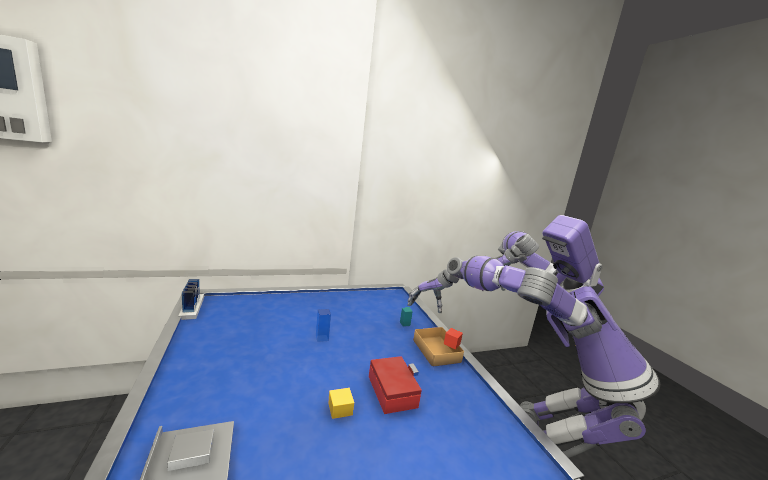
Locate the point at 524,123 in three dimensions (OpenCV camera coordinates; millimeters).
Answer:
(1001, -830, 2297)

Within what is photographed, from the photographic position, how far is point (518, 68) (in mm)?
2154

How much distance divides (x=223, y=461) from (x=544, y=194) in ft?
8.511

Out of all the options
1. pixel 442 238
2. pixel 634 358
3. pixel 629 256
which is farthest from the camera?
pixel 629 256

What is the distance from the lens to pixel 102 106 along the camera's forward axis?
4.873 feet

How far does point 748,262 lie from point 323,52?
145.40 inches

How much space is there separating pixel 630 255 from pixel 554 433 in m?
3.084

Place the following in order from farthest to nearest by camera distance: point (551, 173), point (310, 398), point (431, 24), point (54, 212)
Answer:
point (551, 173) → point (431, 24) → point (54, 212) → point (310, 398)

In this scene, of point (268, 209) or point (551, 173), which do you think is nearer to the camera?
point (268, 209)

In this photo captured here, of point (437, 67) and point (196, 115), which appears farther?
point (437, 67)

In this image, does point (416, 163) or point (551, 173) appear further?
point (551, 173)

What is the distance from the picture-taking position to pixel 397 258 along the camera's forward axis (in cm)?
228.6

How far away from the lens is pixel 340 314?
1.432 meters

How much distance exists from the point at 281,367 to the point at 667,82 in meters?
4.375

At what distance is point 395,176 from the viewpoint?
2.097 meters

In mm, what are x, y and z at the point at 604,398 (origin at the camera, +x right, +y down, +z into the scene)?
(825, 593, 1207)

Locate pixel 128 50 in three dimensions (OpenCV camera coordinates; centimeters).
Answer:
(-115.5, -85.6, 145.7)

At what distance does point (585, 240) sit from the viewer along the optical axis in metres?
1.134

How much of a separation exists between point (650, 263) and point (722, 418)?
4.850 feet

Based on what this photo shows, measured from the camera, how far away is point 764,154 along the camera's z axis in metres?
2.615

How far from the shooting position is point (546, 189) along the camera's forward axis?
2.542 m

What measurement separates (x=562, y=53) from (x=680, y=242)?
228.9 centimetres

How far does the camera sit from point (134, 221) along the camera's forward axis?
1.662 metres
